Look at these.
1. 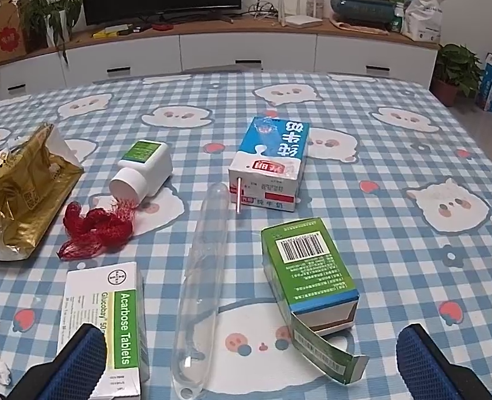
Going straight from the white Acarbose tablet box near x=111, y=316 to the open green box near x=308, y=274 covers 5.6 inches.
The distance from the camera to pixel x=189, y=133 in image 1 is 18.5 inches.
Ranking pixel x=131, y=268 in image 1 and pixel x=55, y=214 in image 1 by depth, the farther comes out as pixel x=55, y=214 in image 1.
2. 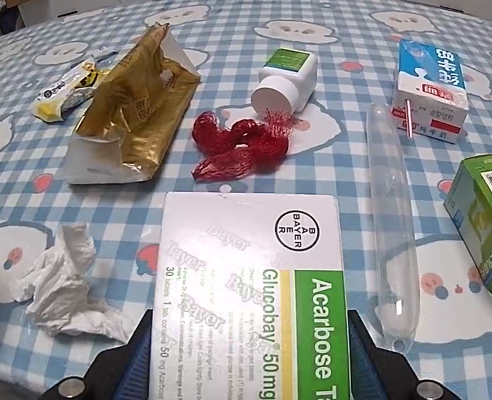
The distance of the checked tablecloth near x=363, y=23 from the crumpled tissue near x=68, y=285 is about 19.0 inches.
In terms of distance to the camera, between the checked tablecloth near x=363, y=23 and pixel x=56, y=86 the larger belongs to the checked tablecloth near x=363, y=23.
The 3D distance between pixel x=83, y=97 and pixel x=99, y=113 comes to 5.7 inches.
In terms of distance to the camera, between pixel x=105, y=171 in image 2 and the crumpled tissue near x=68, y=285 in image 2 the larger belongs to pixel x=105, y=171 in image 2.
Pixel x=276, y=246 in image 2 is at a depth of 4.5 inches.
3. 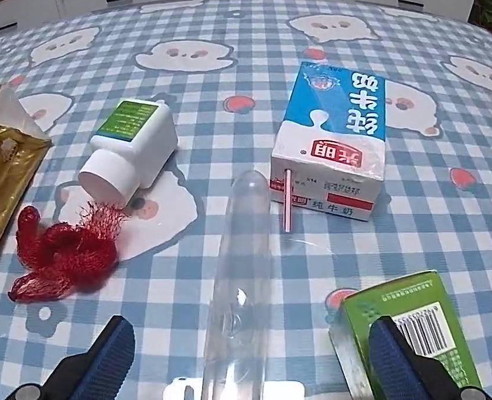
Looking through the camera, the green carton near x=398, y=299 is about 5.3 inches away.
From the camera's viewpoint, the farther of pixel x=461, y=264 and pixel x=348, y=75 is pixel x=348, y=75.
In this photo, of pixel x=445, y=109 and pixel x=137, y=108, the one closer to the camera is pixel x=137, y=108.
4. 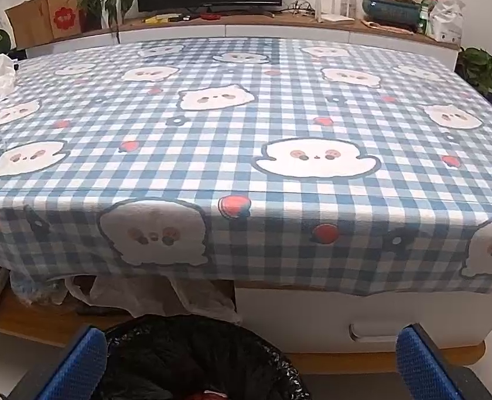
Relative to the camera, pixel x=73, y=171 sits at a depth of 13.7 inches.
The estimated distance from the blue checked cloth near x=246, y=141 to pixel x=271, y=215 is 4.7 inches.
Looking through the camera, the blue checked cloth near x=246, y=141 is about 15.2 inches away.
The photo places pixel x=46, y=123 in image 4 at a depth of 17.8 inches.
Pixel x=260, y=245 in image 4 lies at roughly 12.3 inches from the camera.
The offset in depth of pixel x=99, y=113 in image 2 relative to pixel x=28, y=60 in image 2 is -9.2 inches.
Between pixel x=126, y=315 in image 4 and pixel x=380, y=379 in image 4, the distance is 19.5 inches.
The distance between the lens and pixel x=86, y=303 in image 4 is 20.3 inches.
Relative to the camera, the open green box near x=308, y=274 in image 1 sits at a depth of 9.1 inches.
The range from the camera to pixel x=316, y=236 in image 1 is 10.1 inches.
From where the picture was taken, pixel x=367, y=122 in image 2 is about 11.4 inches away.
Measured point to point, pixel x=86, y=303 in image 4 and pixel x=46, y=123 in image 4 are 11.0 inches apart.
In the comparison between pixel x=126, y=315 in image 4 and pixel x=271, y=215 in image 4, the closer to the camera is pixel x=271, y=215 in image 4.
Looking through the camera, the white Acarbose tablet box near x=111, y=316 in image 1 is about 9.3 inches away.
